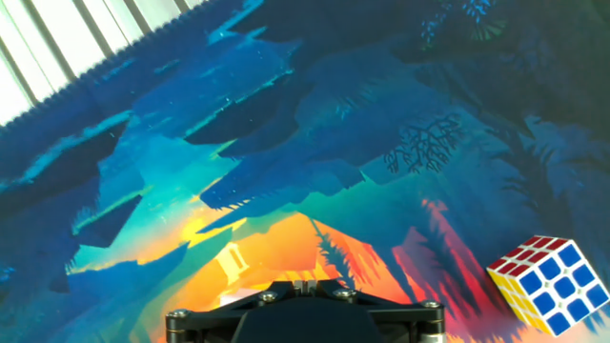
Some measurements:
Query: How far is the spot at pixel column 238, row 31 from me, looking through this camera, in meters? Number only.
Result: 0.394
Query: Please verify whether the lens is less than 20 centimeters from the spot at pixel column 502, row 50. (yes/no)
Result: no
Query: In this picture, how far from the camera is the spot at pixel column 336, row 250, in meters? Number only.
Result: 0.385
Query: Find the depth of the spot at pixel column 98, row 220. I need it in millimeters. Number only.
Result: 383
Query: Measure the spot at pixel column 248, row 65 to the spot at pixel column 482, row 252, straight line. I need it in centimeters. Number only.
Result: 27.1
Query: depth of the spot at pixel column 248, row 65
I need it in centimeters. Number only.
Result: 39.3
